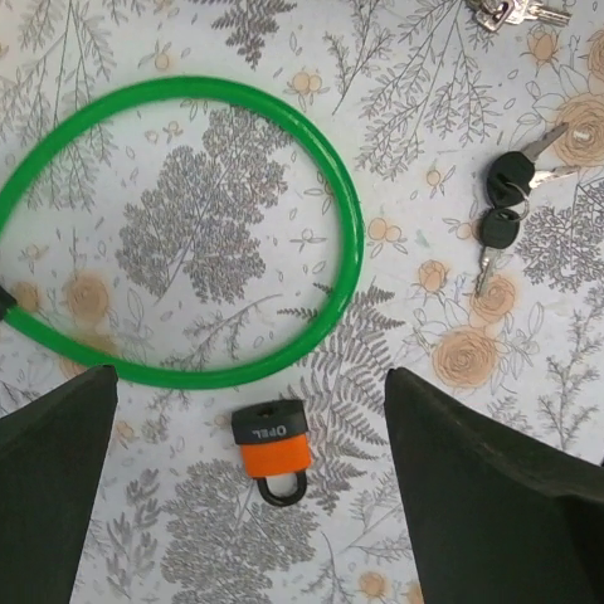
in the photo, does the key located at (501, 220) have to go down or up to get to the small black-and-orange padlock?
Down.
Would the small black-and-orange padlock turn out too wide for fingers spreading to 9 centimetres?
No.
Can you tell me if the small black-and-orange padlock is right or left of the key in this shot?
Left.
